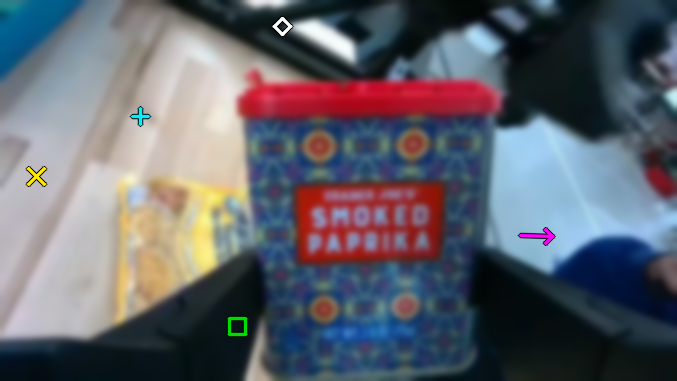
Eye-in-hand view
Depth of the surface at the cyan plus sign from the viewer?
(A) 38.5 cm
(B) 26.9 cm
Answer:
A
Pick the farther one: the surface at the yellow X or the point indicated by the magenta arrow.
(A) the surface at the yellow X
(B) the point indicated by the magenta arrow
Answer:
B
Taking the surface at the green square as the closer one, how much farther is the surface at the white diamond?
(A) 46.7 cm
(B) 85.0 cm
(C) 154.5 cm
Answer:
A
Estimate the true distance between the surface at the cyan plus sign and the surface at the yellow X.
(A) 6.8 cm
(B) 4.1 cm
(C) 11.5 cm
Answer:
C
